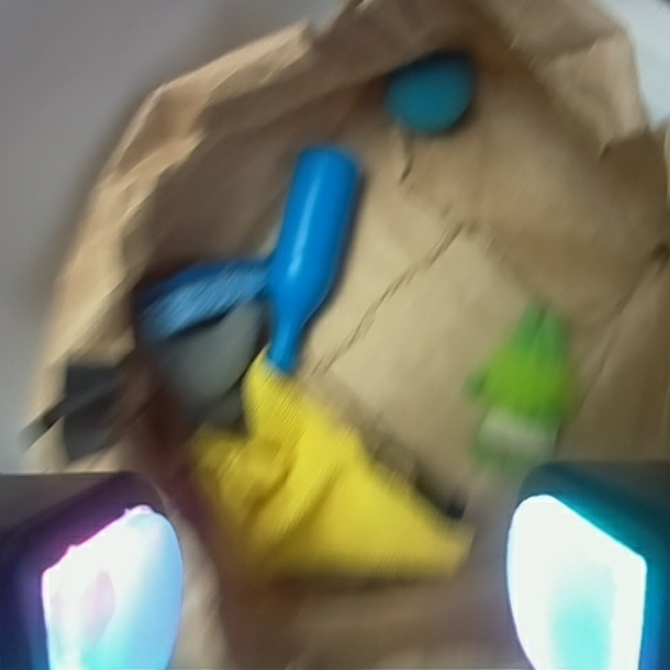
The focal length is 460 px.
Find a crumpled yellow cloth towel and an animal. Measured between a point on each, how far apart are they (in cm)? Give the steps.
Crumpled yellow cloth towel: at (310, 482), depth ≈ 22.0 cm
Animal: at (525, 384), depth ≈ 19.9 cm
Gap in the image plane ≈ 10.6 cm
Depth gap = 22.0 - 19.9 = 2.1 cm
Straight-line distance = √(gap in the image plane² + depth gap²) = √(10.6² + 2.1²) = 10.8 cm
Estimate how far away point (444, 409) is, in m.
0.232
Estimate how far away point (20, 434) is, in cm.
27.0
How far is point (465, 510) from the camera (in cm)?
23.0
